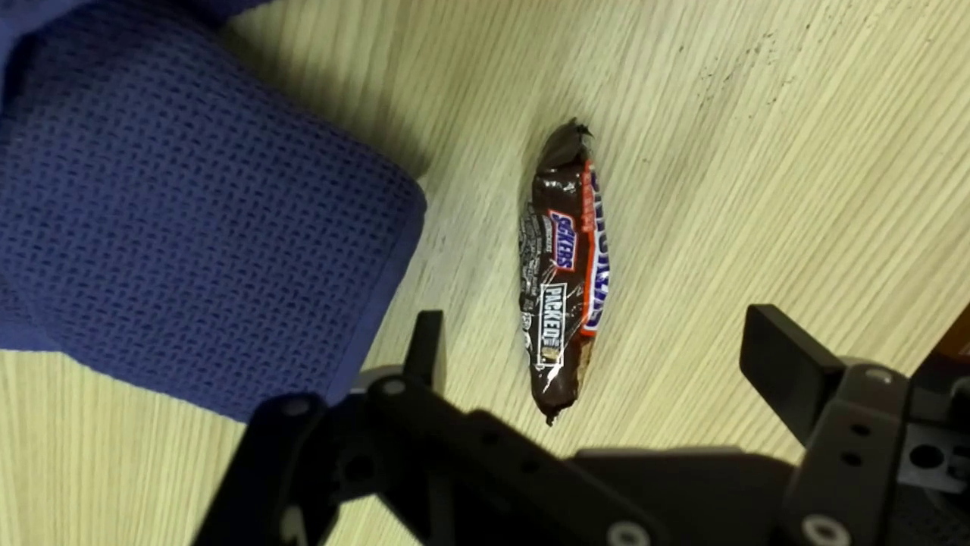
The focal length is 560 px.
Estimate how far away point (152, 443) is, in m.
0.280
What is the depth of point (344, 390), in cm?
19.6
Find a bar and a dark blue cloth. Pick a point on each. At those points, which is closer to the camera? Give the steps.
Bar: pixel (561, 281), depth ~ 21.5 cm
Dark blue cloth: pixel (189, 213), depth ~ 18.1 cm
Compare the depths: 18.1 < 21.5
Answer: dark blue cloth
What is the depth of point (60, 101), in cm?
17.2
